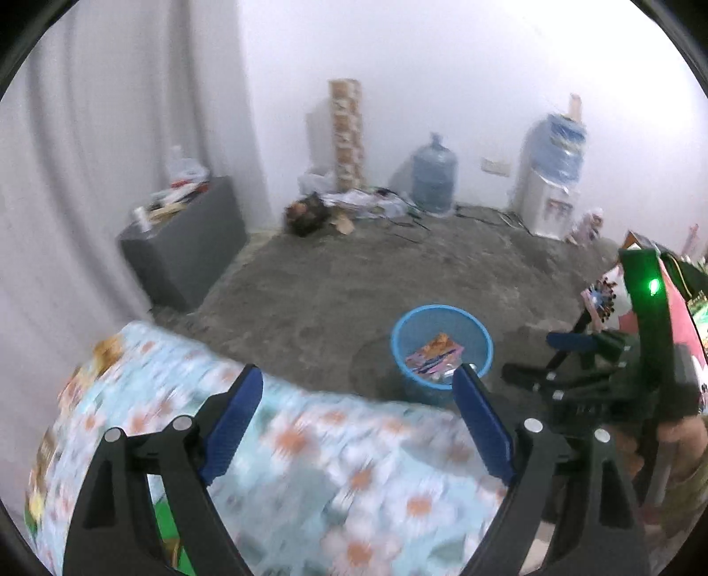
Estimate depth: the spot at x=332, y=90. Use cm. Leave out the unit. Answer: 118.5
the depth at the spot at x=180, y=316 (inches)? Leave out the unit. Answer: 41.8
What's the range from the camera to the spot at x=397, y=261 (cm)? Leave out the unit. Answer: 124.1
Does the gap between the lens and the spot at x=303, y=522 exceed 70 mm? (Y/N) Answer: Y
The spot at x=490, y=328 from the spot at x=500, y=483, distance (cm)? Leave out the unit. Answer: 85.3
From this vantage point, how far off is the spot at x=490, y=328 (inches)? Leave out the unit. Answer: 37.1
